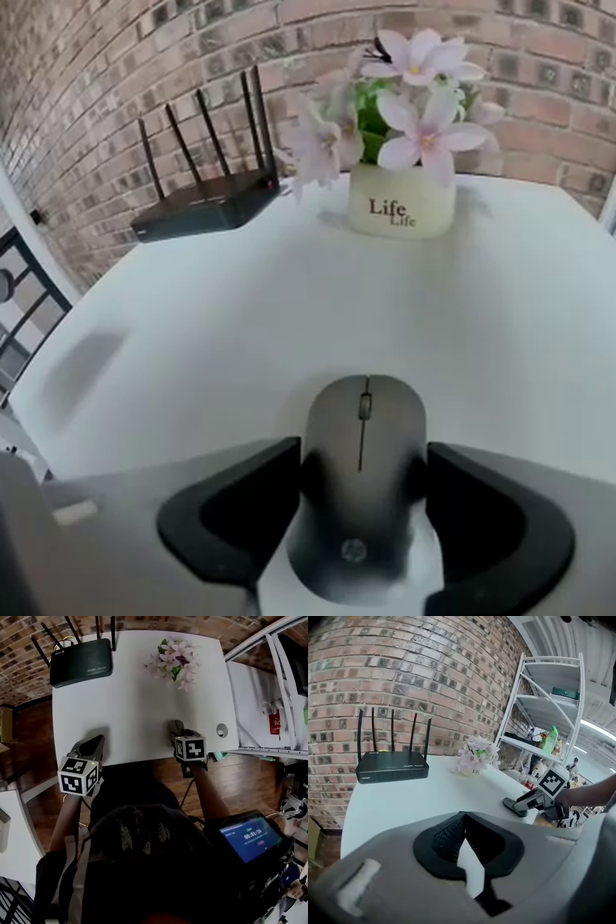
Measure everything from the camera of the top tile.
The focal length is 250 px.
Depth difference? the point at (480,250) vs. the point at (571,399).
Answer:
Compared with the point at (571,399), the point at (480,250) is farther from the lens by 12.0 centimeters.
Tell me if the mouse at (360,452) is beyond 6 centimeters from the camera. True or false?
Answer:
true
Length of the straight line joining the flowers at (403,120) and the mouse at (360,452)?
Answer:
Between the flowers at (403,120) and the mouse at (360,452), the distance is 19.1 centimeters.
How long would a straight line from the point at (242,132) to the point at (571,411) be?
Answer:
A string stretched from the point at (242,132) to the point at (571,411) would measure 68.7 centimeters.
i need the depth for the flowers at (403,120)
Answer:
The flowers at (403,120) appears at a camera distance of 13.2 centimeters.
the camera and the point at (296,120) more than 90 centimeters apart? True or false?
Answer:
false
